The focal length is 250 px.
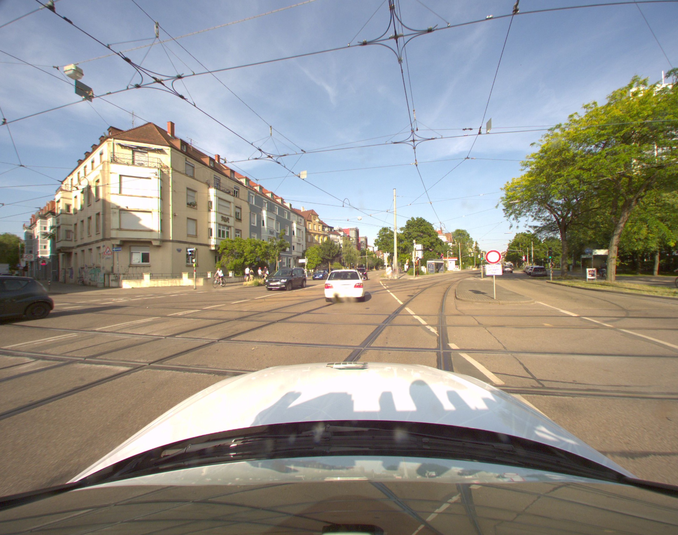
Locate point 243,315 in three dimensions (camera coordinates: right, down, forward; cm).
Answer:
(-338, 165, 859)

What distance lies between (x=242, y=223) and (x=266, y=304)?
101ft

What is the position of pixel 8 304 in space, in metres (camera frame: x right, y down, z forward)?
(-10.11, 1.15, 7.65)

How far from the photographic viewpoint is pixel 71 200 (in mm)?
32127

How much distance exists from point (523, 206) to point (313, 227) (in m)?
54.4

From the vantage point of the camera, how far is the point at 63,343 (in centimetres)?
537

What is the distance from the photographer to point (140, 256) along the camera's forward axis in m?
25.5

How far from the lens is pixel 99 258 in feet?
86.2

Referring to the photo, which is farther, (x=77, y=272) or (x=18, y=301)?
(x=77, y=272)

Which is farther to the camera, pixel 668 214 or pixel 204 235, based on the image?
pixel 204 235

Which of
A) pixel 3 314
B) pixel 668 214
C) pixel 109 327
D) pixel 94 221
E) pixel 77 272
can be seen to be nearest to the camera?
pixel 109 327

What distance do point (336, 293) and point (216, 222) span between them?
27.1m

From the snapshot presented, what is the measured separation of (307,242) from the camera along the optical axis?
72455mm

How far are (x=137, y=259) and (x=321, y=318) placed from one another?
3191 centimetres

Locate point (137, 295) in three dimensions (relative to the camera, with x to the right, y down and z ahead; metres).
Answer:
(-13.34, 1.89, 16.39)

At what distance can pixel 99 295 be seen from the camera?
17.3 metres

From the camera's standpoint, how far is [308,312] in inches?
350

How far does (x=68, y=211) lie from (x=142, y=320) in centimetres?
3836

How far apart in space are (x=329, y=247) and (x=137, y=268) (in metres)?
31.0

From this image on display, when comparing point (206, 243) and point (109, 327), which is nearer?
point (109, 327)

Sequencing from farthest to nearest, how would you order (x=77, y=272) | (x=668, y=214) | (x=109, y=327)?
(x=77, y=272) > (x=668, y=214) > (x=109, y=327)

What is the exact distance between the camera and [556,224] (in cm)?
3017

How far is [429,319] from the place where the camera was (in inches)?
296
